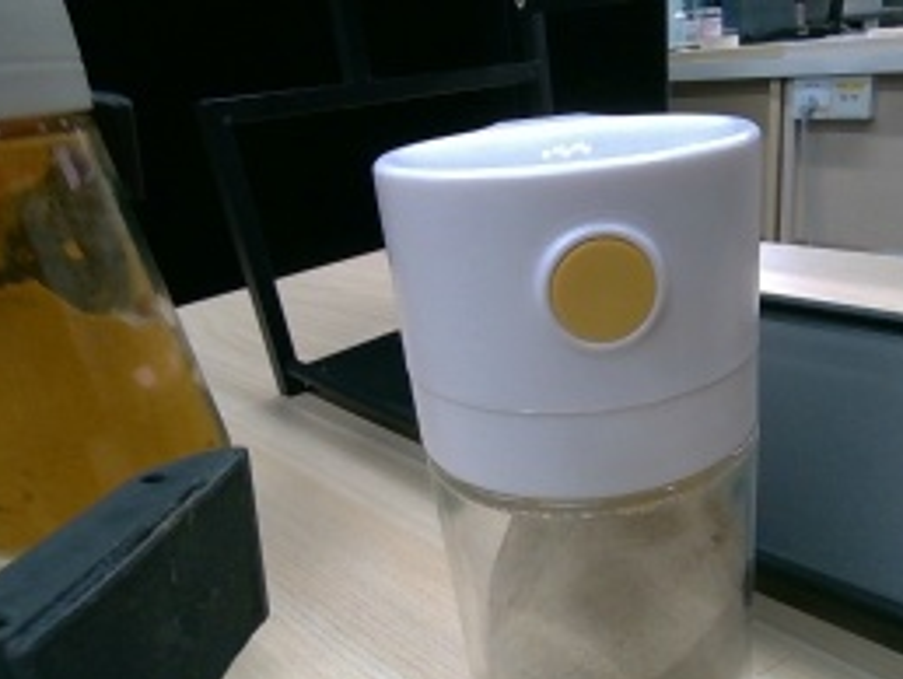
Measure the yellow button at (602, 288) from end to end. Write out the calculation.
Physical size ≈ 1.6 cm
Endpoints: (551, 288), (656, 288)
Apparent size = 656 - 551 = 105 px
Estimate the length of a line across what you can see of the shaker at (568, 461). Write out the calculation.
Physical size ≈ 6.1 cm
Endpoints: (428, 461), (754, 461)
Apparent size = 754 - 428 = 326 px
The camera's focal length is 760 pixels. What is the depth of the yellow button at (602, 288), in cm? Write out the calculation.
Depth = focal length · physical size / apparent size = 760 · 1.6 / 105 = 11.6 cm
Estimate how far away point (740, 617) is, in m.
0.16
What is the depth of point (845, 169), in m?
1.52
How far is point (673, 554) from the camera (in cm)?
13.9
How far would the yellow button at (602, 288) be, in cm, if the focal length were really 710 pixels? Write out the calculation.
Depth = focal length · physical size / apparent size = 710 · 1.6 / 105 = 10.8 cm
